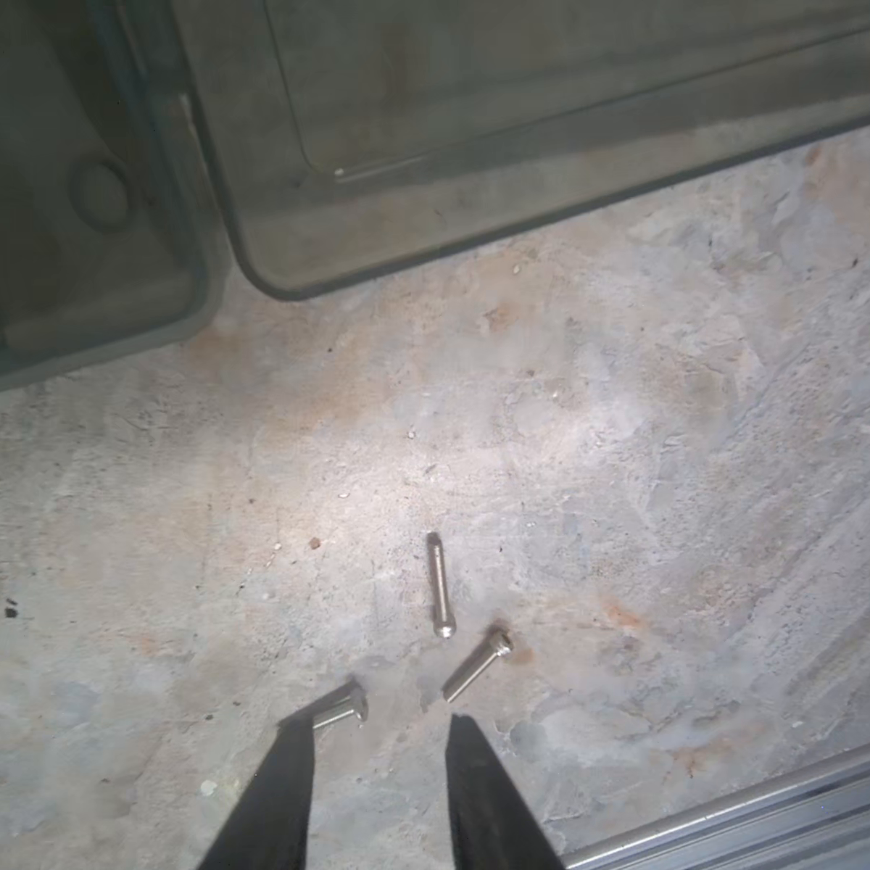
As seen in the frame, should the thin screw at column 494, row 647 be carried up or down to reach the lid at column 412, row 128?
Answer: up
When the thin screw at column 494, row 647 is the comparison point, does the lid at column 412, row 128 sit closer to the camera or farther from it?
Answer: closer
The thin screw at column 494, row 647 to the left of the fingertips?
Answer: No.
